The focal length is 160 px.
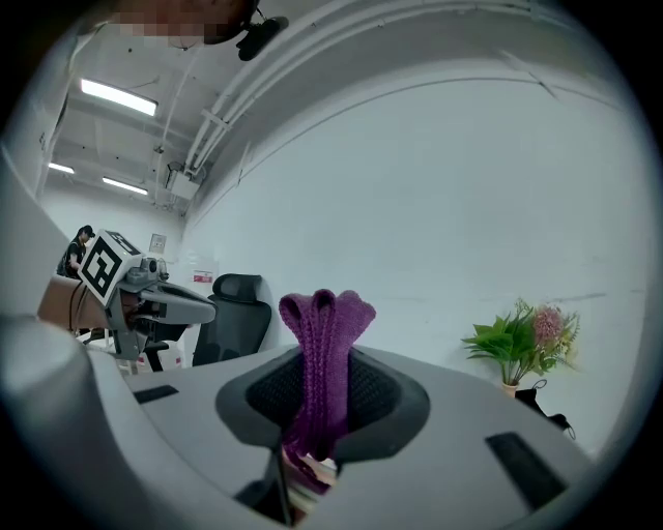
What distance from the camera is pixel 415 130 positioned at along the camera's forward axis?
49.5 centimetres

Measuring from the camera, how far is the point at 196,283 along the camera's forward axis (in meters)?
1.153

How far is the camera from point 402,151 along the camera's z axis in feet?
1.703

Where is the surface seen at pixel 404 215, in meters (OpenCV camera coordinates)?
(0.253, -0.171, 0.488)

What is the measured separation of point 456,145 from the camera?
40.1 centimetres

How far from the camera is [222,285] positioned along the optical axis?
86.1 centimetres

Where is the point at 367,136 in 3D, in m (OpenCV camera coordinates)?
(0.183, -0.637, 0.626)

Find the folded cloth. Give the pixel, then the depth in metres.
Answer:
[319,356], 0.085 metres

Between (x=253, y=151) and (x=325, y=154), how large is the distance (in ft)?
3.899

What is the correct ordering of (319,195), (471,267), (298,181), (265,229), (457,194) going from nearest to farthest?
(471,267)
(457,194)
(319,195)
(298,181)
(265,229)

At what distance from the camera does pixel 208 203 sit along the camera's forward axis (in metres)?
2.027

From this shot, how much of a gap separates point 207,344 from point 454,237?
49.20 inches

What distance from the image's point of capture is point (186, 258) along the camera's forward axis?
1.151 metres

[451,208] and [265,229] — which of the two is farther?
[265,229]

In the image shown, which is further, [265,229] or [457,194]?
[265,229]

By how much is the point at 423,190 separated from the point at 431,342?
48.6 cm

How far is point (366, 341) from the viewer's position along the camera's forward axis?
491mm

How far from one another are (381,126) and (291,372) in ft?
3.074
